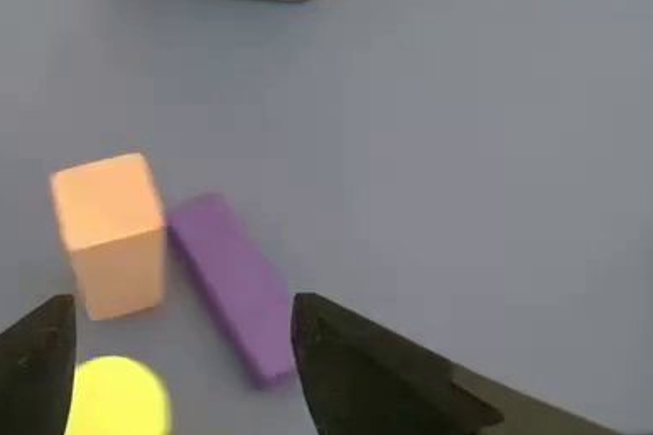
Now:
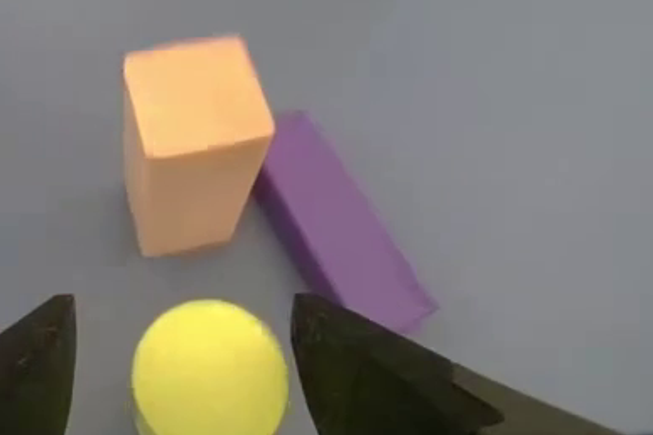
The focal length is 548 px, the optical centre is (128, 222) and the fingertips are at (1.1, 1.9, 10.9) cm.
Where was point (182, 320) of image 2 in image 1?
[97, 370]
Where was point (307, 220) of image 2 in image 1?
[217, 284]
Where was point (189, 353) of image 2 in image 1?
[103, 392]
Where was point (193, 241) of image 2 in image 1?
[129, 307]
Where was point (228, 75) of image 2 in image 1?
[131, 183]
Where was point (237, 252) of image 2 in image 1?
[165, 313]
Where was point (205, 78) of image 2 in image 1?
[114, 186]
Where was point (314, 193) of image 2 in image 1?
[223, 261]
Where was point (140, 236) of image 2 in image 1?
[87, 305]
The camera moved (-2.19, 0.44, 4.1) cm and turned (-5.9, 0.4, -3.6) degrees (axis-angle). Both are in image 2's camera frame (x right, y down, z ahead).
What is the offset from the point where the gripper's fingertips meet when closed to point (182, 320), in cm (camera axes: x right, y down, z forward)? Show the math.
In image 1: (97, 370)
Lens distortion: small
With the camera's turn undone = (97, 370) rotated by (5.9, -0.4, 3.6) degrees = (87, 309)
Shift in x = 87 - 182 = -95 px
Pixels from centre = 87 - 128 = -41 px
Depth = (focal length · move right - pixels from centre · move ahead) / shift = (548 · (-2.19) - (-41) · 4.1) / (-95) = (-1200.12 - (-168.1)) / (-95) = -1032.02 / (-95) = 10.9 cm
Right of the camera = (x - centre x) · depth / focal length = (182 - 128) · 10.9 / 548 = 1.1 cm
Down from the camera = (y - centre y) · depth / focal length = (320 - 222) · 10.9 / 548 = 1.9 cm
Offset = (right, down, depth) - fingertips = (1.1, 1.9, 10.9) - (1.1, 1.9, 10.9) = (0.0, 0.0, 0.0) cm
Would closing now pinch that exact spot? yes
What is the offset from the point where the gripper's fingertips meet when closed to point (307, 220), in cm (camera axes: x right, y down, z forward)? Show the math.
In image 1: (217, 284)
Lens distortion: small
With the camera's turn undone = (217, 284) rotated by (5.9, -0.4, 3.6) degrees = (210, 233)
Shift in x = 210 - 307 = -97 px
Pixels from centre = 210 - 128 = 82 px
Depth = (focal length · move right - pixels from centre · move ahead) / shift = (548 · (-2.19) - 82 · 4.1) / (-97) = (-1200.12 - 336.2) / (-97) = -1536.32 / (-97) = 15.8 cm
Right of the camera = (x - centre x) · depth / focal length = (307 - 128) · 15.8 / 548 = 5.2 cm
Down from the camera = (y - centre y) · depth / focal length = (220 - 222) · 15.8 / 548 = -0.1 cm
Offset = (right, down, depth) - fingertips = (5.2, -0.1, 15.8) - (1.1, 1.9, 10.9) = (4.1, -2.0, 4.9) cm
Would closing now pinch that exact spot? no
